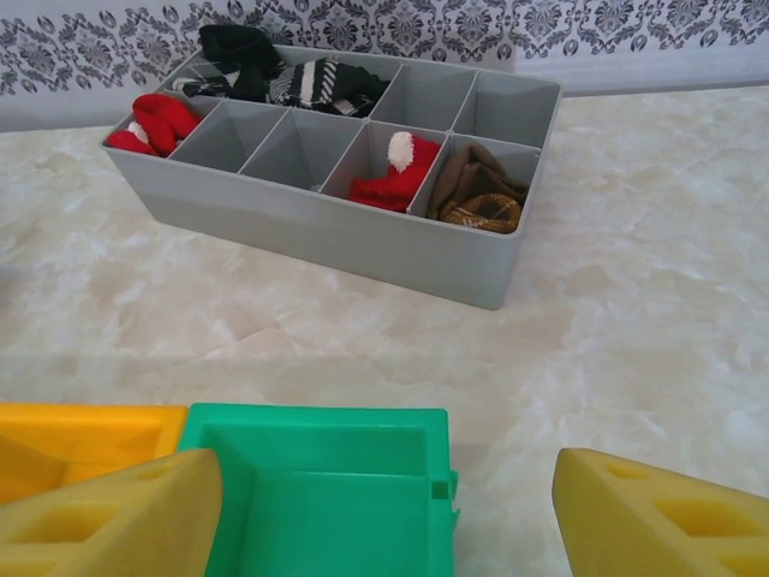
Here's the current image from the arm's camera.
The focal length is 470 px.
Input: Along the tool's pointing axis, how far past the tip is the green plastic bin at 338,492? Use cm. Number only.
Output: 11.6
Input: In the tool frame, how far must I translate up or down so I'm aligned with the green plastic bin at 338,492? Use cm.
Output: down 13.7
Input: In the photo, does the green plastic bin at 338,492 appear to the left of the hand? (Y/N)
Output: Y.
